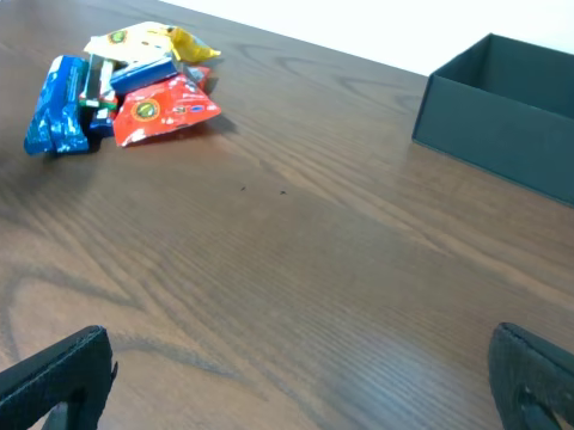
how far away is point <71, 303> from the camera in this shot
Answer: Around 27.1 centimetres
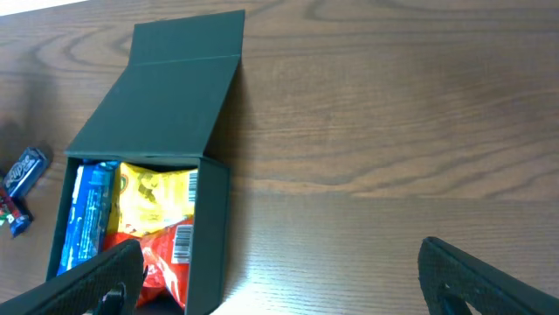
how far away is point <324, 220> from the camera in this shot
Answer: Around 34.6 centimetres
